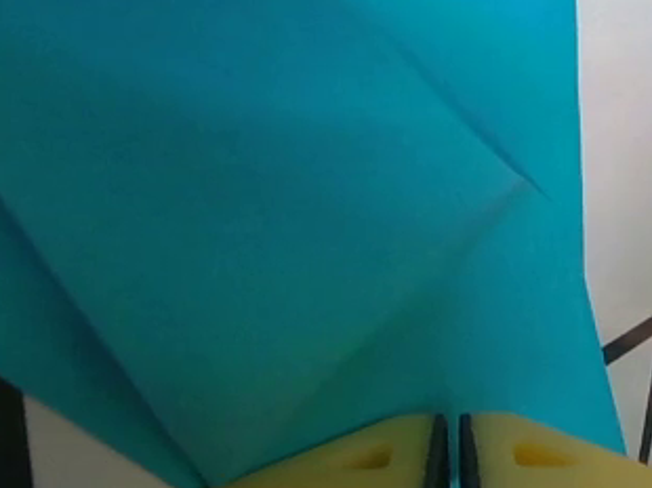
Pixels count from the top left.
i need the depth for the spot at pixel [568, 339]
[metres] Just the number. 0.107
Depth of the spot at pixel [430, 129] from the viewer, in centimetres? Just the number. 7.8
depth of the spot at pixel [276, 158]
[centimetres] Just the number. 6.9
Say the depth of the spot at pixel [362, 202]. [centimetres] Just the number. 7.6
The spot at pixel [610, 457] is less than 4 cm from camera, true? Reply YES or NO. NO
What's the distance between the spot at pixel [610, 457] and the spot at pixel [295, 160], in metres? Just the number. 0.040
